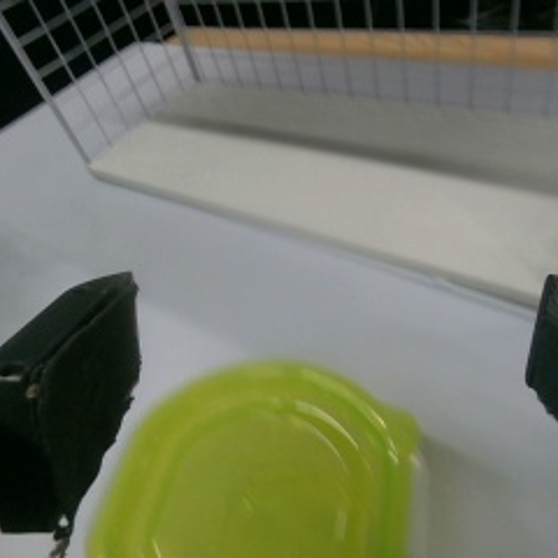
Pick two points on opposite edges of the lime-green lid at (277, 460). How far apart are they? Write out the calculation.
True size ≈ 10.1 cm
Edge pixels: (124, 460), (412, 460)
Size in the image = 412 - 124 = 288 px
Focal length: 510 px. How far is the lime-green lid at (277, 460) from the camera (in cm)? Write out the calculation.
Depth = focal length × true size / size in the image = 510 × 10.1 / 288 = 17.9 cm
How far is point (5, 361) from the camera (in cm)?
6.5
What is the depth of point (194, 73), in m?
0.527
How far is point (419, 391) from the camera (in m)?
0.240
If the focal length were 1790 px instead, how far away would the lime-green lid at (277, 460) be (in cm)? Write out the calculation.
Depth = focal length × true size / size in the image = 1790 × 10.1 / 288 = 62.8 cm
